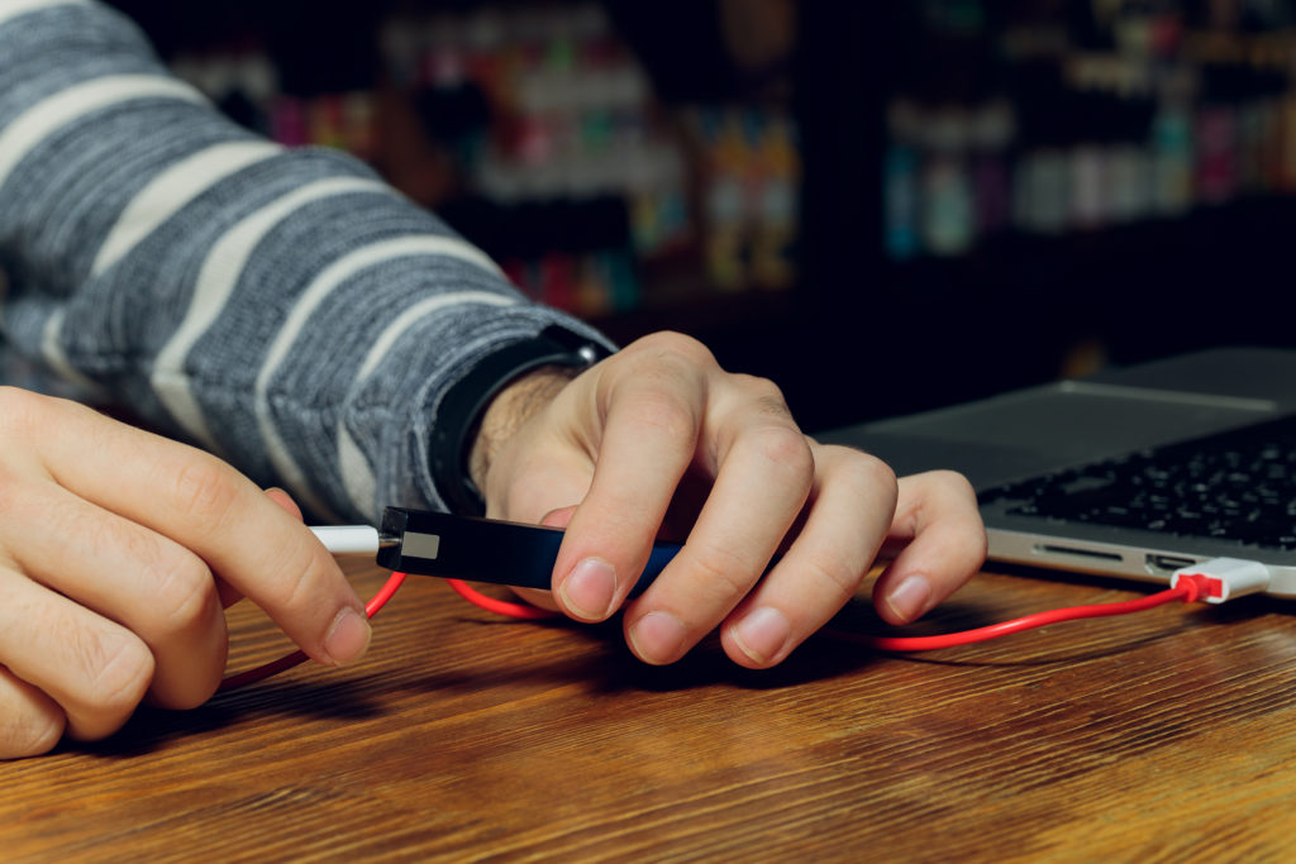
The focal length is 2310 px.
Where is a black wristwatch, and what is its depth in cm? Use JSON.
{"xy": [480, 396], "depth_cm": 71.7}
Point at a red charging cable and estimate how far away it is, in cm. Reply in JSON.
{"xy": [885, 643], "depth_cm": 57.9}
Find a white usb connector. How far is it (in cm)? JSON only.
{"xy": [1225, 578], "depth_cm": 58.3}
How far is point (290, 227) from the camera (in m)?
0.836
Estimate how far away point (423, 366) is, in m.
0.744
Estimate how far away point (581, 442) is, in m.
0.621
